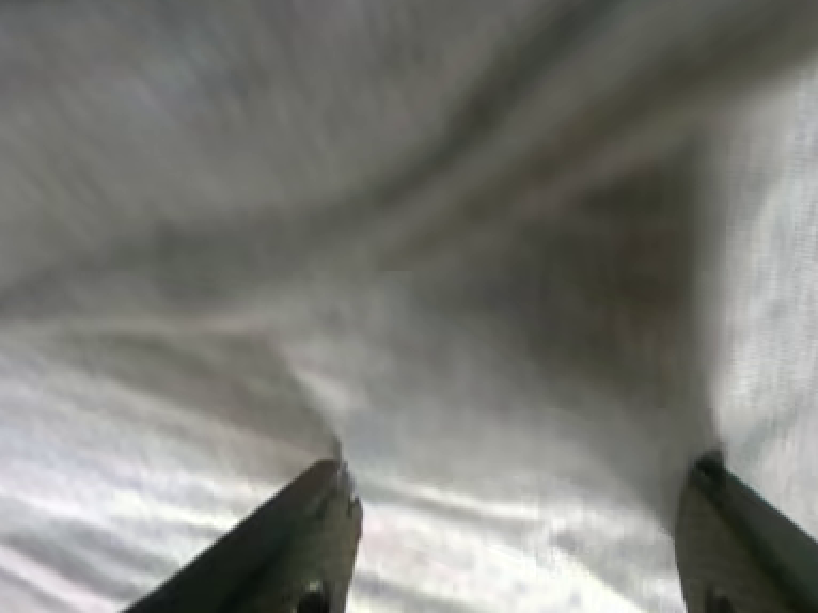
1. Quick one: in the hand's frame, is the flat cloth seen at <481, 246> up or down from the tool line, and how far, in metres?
up 0.04 m
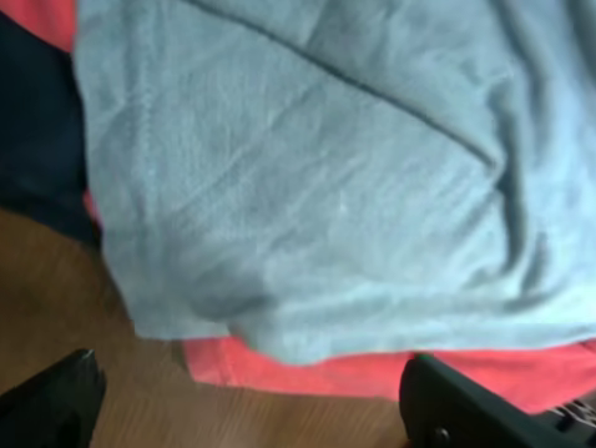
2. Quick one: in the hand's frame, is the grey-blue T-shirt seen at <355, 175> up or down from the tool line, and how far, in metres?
up 0.03 m
